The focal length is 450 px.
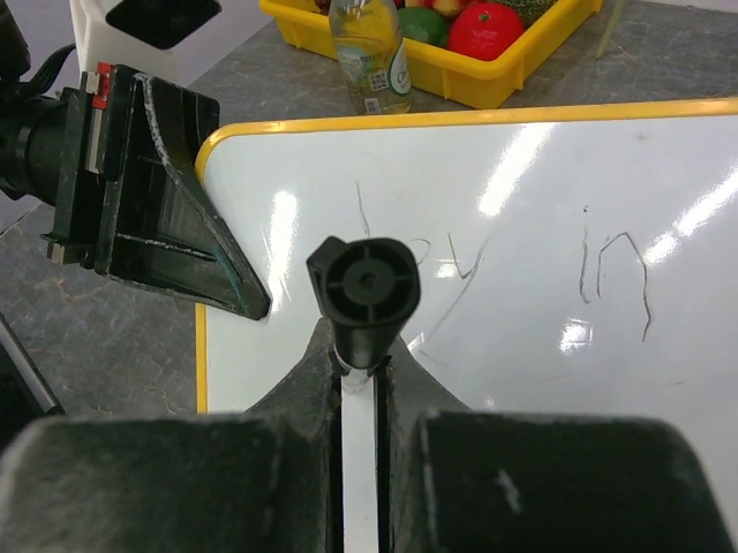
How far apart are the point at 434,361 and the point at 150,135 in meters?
0.172

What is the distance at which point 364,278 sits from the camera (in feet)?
0.218

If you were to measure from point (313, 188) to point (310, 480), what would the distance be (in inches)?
6.79

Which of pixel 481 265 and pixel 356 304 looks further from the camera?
pixel 481 265

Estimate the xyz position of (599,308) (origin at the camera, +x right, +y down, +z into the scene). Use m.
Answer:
(0.091, 0.012, 0.176)

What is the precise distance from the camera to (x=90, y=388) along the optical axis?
1.283 ft

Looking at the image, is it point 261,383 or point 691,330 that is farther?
point 261,383

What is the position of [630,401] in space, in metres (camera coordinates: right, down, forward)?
(0.103, 0.049, 0.175)

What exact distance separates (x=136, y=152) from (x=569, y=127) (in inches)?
7.59

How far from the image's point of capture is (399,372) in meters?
0.100

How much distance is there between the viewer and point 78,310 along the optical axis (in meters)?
0.445

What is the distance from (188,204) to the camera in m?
0.218

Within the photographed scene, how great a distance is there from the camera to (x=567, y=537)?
0.098ft

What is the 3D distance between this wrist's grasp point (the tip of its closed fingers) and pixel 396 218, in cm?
6.8

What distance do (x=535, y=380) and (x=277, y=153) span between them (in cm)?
15.4

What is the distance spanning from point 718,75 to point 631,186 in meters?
0.371

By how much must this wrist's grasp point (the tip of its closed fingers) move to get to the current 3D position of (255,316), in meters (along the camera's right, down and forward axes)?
(-0.052, 0.001, 0.068)

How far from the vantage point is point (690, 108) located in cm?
15.9

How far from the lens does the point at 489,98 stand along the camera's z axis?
44.1cm

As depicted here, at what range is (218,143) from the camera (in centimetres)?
22.4

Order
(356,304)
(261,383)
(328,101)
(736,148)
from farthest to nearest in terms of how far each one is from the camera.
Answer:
1. (328,101)
2. (261,383)
3. (736,148)
4. (356,304)

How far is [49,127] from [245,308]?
0.447ft

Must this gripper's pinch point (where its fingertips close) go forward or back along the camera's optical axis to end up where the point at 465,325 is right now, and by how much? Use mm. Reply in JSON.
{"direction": "forward", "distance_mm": 44}

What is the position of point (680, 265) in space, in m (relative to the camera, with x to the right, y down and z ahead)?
(0.117, -0.004, 0.166)

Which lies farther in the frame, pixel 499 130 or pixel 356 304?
pixel 499 130

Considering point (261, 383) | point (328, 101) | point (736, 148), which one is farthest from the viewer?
point (328, 101)

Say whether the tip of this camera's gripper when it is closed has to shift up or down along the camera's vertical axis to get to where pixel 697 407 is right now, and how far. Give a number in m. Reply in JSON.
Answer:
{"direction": "down", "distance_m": 0.031}
